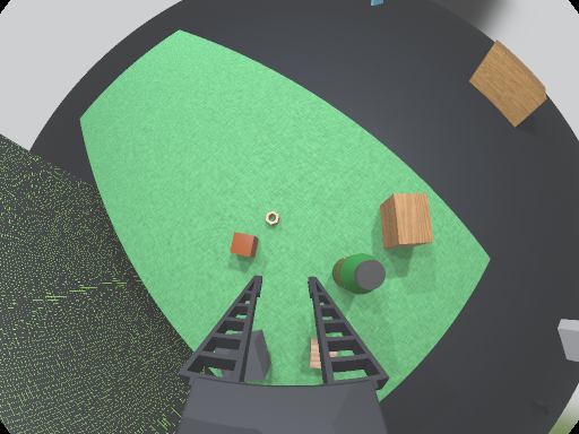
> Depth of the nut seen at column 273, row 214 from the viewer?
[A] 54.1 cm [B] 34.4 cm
[B]
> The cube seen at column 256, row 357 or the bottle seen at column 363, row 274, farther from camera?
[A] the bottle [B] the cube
[B]
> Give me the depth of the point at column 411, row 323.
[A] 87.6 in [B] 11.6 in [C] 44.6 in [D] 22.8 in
[B]
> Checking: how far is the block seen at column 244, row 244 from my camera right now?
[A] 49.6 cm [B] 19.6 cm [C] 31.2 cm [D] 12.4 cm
[C]
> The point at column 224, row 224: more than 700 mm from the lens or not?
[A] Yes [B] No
[B]
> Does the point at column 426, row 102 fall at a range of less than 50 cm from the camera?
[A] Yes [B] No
[B]
